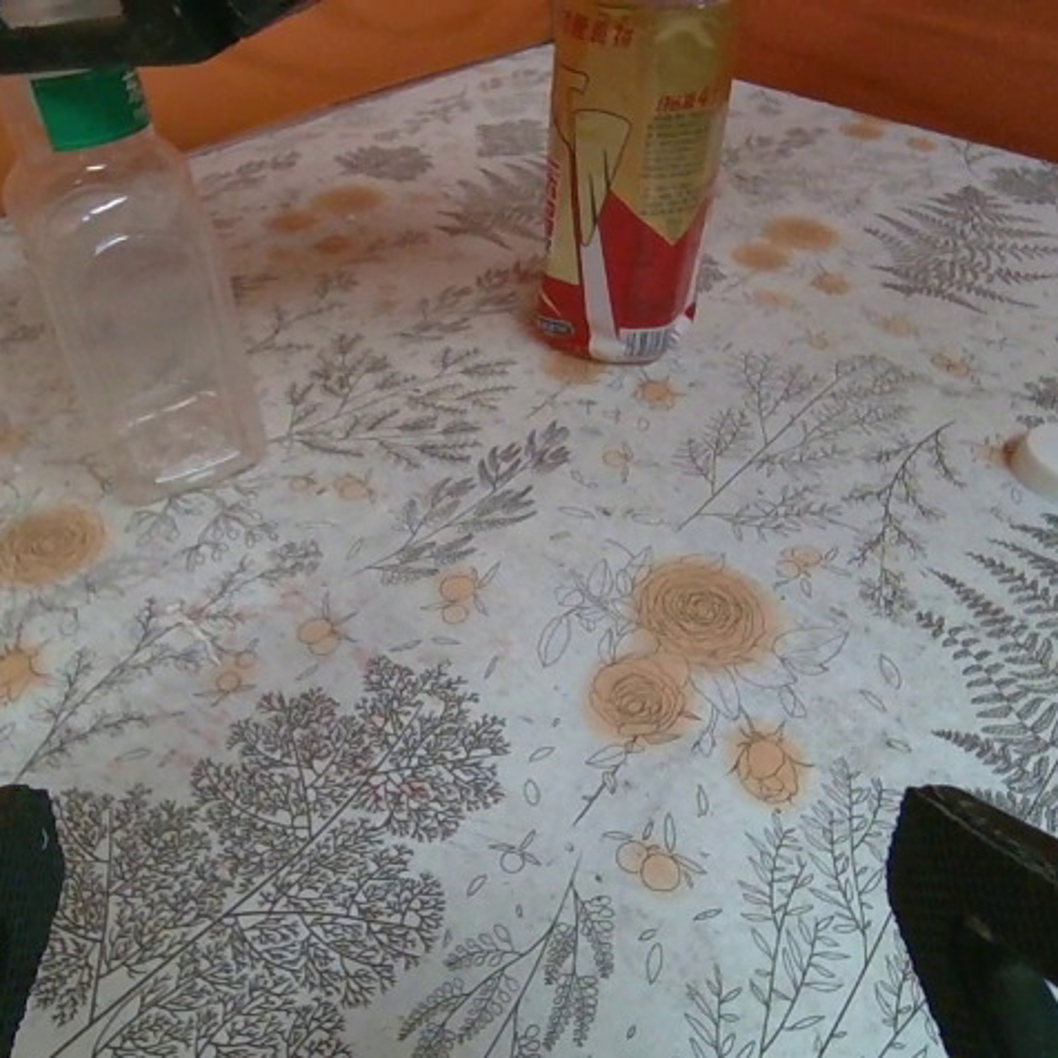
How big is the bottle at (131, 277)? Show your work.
Physical size: about 13.6 cm
Opposite edges: (53, 73), (210, 482)
Size in pixels = sqrt((210 - 53)^2 + (482 - 73)^2) = 438 px
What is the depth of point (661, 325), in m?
0.359
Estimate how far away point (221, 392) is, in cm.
29.2
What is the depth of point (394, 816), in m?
0.224
